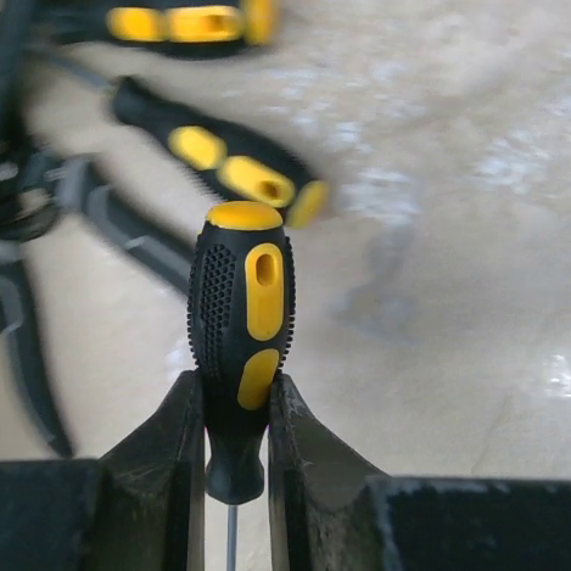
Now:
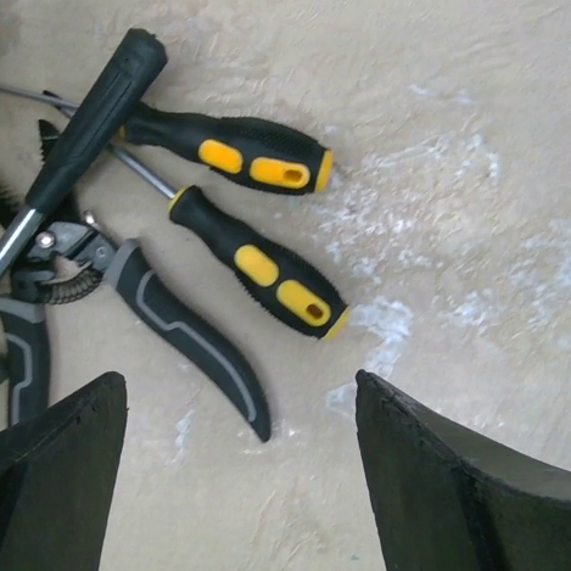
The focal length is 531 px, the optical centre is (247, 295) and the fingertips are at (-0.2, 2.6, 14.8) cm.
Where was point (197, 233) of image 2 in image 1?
[147, 130]
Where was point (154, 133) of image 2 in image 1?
[69, 21]
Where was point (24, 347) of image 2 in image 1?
[11, 288]
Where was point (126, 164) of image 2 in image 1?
[63, 71]
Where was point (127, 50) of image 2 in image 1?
out of view
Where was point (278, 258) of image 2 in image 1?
[225, 135]
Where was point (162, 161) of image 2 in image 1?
[102, 59]
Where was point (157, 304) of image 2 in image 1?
[121, 222]
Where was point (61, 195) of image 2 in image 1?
out of view
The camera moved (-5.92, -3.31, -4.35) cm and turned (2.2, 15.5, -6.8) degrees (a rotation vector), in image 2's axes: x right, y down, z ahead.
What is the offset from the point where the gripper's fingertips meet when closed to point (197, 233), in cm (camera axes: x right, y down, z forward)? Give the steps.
In image 1: (147, 130)
Lens distortion: small
Without the rotation = (147, 130) rotated by (-2.2, -15.5, 6.8) degrees = (10, 118)
Shift in x = 10 − 197 = -187 px
Pixels from centre = 10 − 247 = -237 px
Depth = (focal length × move right − pixels from centre × move ahead) / shift = (531 × (-5.92) − (-237) × (-4.35)) / (-187) = (-3143.52 − 1030.95) / (-187) = -4174.47 / (-187) = 22.3 cm
Right of the camera = (x − centre x) × depth / focal length = (197 − 247) × 22.3 / 531 = -2.1 cm
Down from the camera = (y − centre y) × depth / focal length = (233 − 295) × 22.3 / 531 = -2.6 cm
From the fingertips = (right, down, depth) − fingertips = (-2.1, -2.6, 22.3) − (-0.2, 2.6, 14.8) = (-1.9, -5.2, 7.5) cm
If I closed now, would that point be between the fingertips? no
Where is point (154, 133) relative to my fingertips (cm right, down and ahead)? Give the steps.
In image 1: (69, 21)
Lens distortion: small
Without the rotation = (69, 21) rotated by (-2.2, -15.5, 6.8) degrees = (-66, -18)
Shift in x = -66 − 154 = -220 px
Pixels from centre = -66 − 247 = -313 px
Depth = (focal length × move right − pixels from centre × move ahead) / shift = (531 × (-5.92) − (-313) × (-4.35)) / (-220) = (-3143.52 − 1361.55) / (-220) = -4505.07 / (-220) = 20.5 cm
Right of the camera = (x − centre x) × depth / focal length = (154 − 247) × 20.5 / 531 = -3.6 cm
Down from the camera = (y − centre y) × depth / focal length = (133 − 295) × 20.5 / 531 = -6.3 cm
From the fingertips = (right, down, depth) − fingertips = (-3.6, -6.3, 20.5) − (-0.2, 2.6, 14.8) = (-3.4, -8.9, 5.7) cm
If I closed now, would that point be between the fingertips? no
